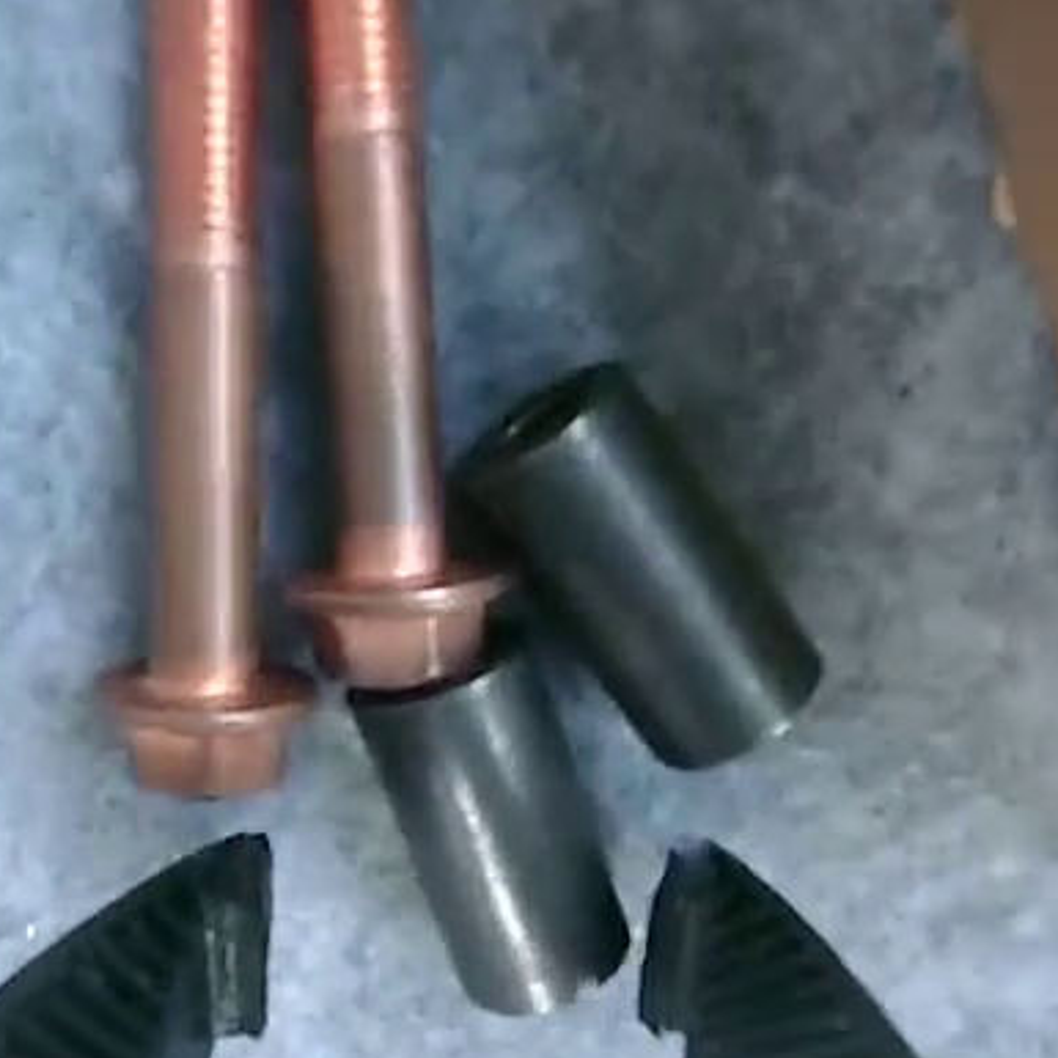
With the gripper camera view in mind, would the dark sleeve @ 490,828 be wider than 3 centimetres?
nope
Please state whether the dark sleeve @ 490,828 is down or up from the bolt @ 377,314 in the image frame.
down
